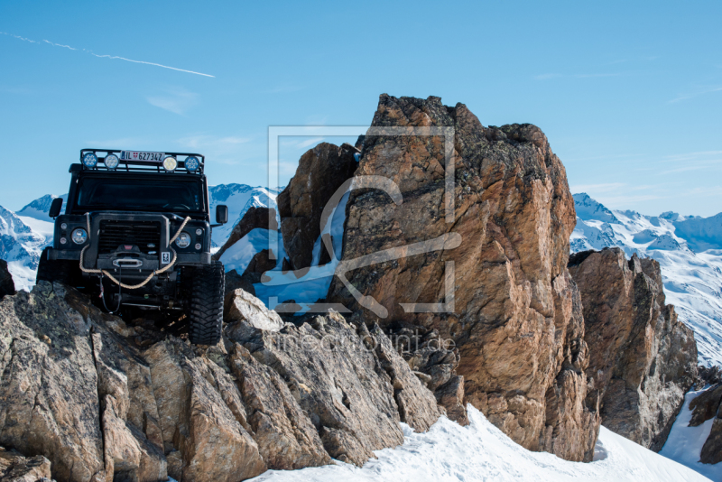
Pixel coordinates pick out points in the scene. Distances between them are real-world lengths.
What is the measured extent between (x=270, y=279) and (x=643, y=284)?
25.6 metres

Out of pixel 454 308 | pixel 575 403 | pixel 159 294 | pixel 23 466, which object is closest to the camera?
pixel 23 466

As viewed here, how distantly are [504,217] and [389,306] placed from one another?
556 cm

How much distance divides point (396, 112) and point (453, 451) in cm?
1194

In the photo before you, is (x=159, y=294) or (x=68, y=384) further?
(x=159, y=294)

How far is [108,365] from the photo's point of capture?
27.4ft

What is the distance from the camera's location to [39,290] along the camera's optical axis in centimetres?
834

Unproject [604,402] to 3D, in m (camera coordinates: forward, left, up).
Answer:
(35.66, -14.67, -9.72)

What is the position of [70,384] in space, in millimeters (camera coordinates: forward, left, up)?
(7543, 3702, -1837)

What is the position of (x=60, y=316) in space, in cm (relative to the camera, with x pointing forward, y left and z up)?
(830, 422, -106)

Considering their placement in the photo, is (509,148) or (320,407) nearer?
(320,407)

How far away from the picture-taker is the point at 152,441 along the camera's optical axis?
8289 millimetres

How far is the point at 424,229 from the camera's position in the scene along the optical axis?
19.5m

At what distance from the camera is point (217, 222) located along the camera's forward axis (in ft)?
35.5

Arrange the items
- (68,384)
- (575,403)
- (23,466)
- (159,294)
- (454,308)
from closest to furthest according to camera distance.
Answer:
(23,466) < (68,384) < (159,294) < (454,308) < (575,403)

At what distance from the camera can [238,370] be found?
1016cm

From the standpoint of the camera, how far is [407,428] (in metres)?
13.7

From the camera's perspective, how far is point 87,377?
7.84m

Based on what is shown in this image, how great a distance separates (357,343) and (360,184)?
7159 mm

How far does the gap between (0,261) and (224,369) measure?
426 cm

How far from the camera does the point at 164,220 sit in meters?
9.12

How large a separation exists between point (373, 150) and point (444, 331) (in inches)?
261

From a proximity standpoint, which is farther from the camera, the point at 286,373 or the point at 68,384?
the point at 286,373
